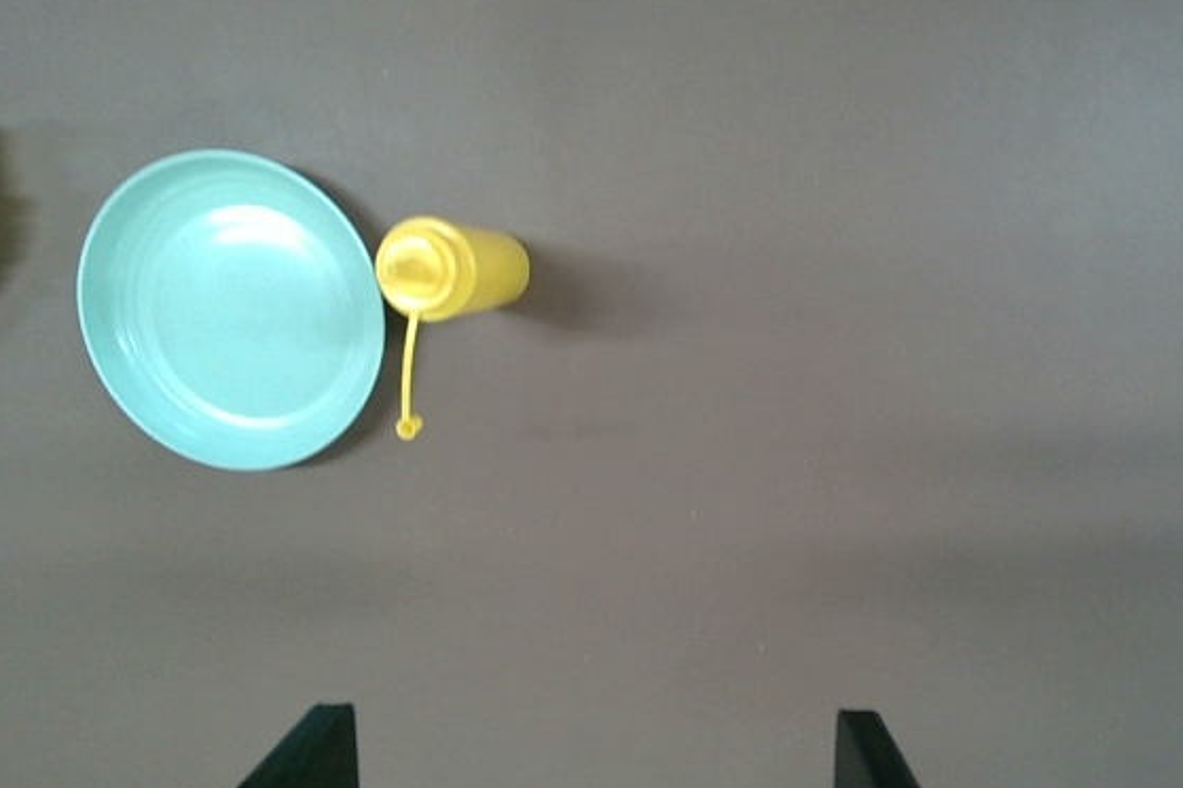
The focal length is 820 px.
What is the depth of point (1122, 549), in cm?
53.5
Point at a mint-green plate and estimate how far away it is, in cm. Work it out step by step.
Position in the image: (231, 308)
Opposite edges: (231, 153), (231, 469)
Size in the image = 469 − 153 = 316 px
Physical size ≈ 19.9 cm
Distance from the camera = focal length × physical size / size in the image = 820 × 19.9 / 316 = 51.6 cm
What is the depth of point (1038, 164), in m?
0.488
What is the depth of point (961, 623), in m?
0.553
